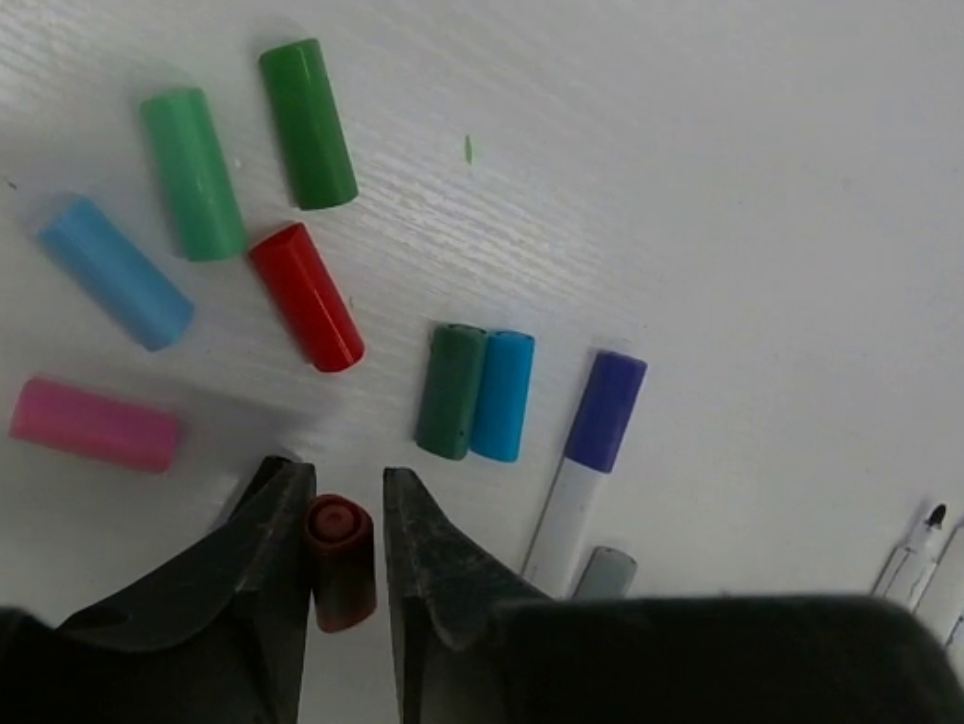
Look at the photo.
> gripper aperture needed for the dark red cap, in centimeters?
1.2
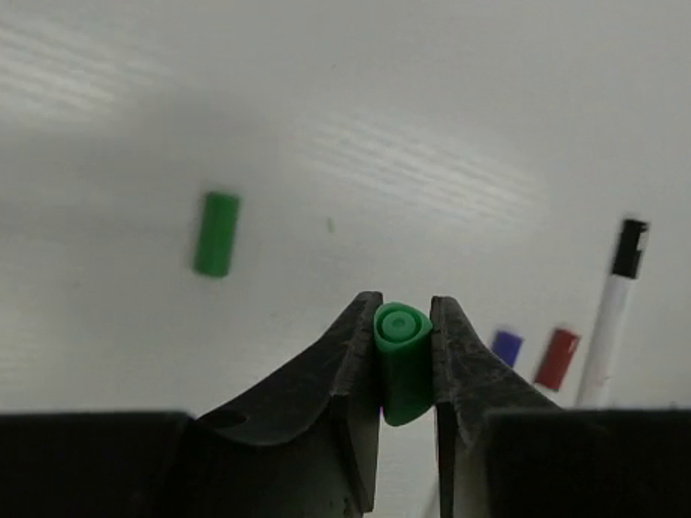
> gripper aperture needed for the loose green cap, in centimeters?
1.3
